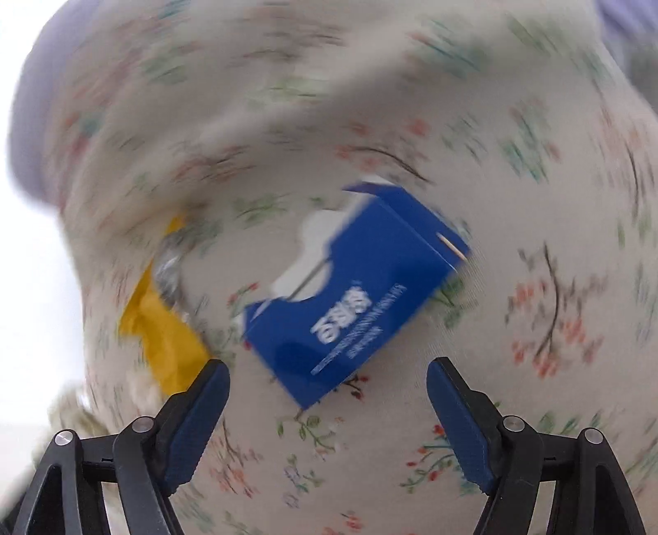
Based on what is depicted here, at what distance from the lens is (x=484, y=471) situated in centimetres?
5.0

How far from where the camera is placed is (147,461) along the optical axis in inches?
1.80

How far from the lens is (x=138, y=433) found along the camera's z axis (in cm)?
5.3

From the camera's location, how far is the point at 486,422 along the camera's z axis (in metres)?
0.064

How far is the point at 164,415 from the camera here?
0.065 metres

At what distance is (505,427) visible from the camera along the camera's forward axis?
59 mm

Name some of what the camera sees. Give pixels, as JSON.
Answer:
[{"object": "blue box", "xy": [354, 296]}]

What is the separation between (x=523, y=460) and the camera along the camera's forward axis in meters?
0.045

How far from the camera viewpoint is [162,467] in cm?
4.7
